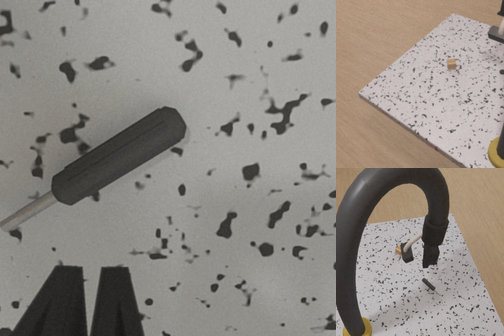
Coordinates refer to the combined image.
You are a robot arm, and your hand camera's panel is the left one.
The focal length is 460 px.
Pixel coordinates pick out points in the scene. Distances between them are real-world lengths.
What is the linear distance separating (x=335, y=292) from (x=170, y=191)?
9.9cm

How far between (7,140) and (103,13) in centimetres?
6.7

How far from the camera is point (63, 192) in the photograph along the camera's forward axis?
18.6cm

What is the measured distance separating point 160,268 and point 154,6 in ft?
0.392

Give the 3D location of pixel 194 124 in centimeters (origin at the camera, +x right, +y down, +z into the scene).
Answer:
(1.1, -1.8, 19.1)

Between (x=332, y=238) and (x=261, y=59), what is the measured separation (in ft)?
0.302

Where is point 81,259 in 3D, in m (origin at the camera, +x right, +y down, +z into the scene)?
(-0.041, 0.044, 0.217)

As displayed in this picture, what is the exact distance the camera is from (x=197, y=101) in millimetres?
187

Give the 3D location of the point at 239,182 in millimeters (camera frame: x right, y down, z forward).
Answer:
(32, 7, 202)

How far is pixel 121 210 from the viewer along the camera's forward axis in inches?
8.13

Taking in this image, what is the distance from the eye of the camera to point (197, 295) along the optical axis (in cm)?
22.6

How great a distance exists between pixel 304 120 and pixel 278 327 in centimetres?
11.1

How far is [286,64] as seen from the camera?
18.1 centimetres

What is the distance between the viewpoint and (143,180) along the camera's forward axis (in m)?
0.201

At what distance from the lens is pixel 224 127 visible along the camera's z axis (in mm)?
191

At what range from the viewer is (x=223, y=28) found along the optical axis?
0.175 metres

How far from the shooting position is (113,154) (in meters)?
0.179
